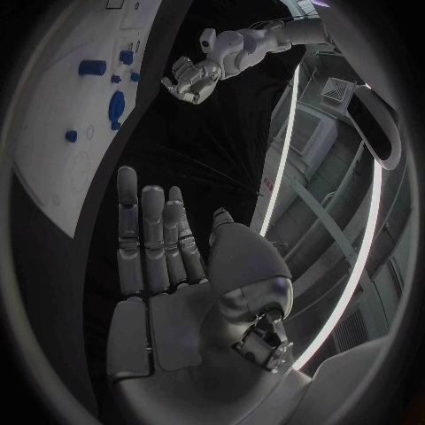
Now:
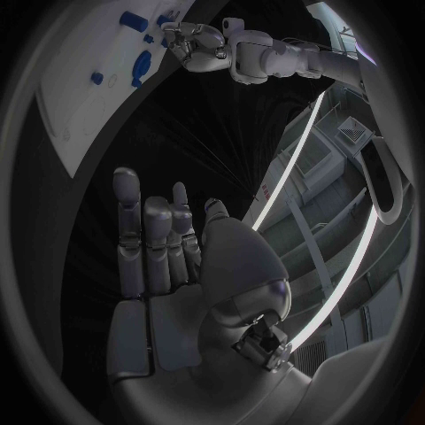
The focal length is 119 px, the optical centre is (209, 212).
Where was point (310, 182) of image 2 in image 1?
[309, 158]
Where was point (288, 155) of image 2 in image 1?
[280, 140]
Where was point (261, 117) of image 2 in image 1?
[246, 113]
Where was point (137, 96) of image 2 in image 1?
[121, 138]
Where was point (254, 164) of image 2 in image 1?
[250, 161]
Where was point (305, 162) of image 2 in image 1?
[299, 140]
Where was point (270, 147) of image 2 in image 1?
[262, 139]
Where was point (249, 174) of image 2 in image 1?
[248, 174]
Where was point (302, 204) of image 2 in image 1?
[306, 183]
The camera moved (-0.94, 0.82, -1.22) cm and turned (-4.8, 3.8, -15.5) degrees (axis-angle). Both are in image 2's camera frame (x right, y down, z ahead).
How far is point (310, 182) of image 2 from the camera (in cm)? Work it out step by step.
In image 1: (309, 158)
Lens distortion: too large to triangulate
Estimated depth ≈ 170.8 cm
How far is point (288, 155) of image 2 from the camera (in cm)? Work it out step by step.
In image 1: (280, 140)
Lens distortion: too large to triangulate
Estimated depth ≈ 212.6 cm
